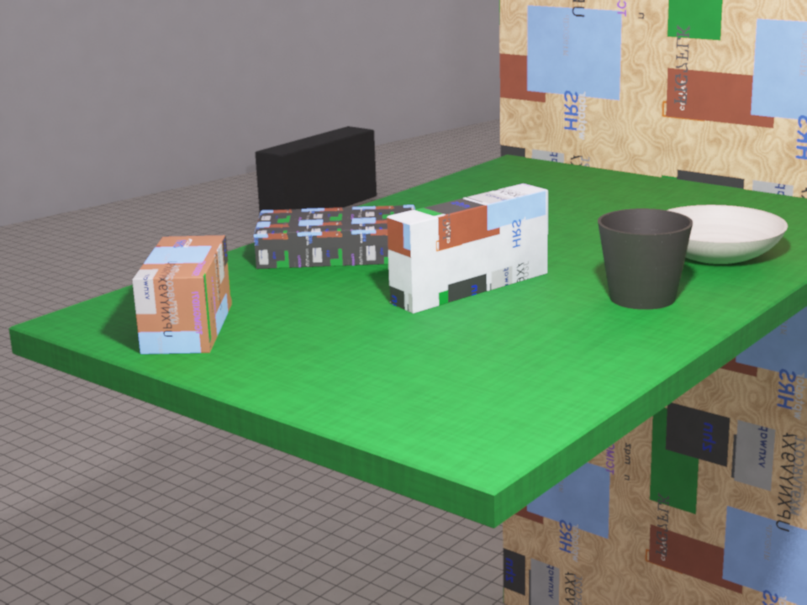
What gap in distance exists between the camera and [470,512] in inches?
35.59

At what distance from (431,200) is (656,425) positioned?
0.49m

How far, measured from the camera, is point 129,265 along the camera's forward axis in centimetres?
391.3

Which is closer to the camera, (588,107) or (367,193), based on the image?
(588,107)

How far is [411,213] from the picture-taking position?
1.23 metres

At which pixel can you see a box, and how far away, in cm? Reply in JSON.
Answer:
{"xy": [182, 295], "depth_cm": 113.0}

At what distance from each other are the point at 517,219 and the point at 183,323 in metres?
0.36

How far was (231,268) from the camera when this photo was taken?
137.9 centimetres

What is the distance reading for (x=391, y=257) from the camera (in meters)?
1.24

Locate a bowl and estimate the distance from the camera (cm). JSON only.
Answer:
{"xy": [730, 230], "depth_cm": 140.8}

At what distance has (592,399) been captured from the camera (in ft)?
3.37

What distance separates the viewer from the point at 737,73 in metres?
1.58

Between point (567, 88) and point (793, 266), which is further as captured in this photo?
point (567, 88)

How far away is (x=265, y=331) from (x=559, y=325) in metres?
0.28

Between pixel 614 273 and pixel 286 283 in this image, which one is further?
pixel 286 283

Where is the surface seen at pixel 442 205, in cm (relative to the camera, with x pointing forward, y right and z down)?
(125.4, 3.9, -9.6)

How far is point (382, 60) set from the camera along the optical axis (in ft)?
17.35

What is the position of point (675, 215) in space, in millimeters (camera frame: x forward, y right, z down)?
(1243, 267, -85)

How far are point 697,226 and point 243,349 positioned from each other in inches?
21.90
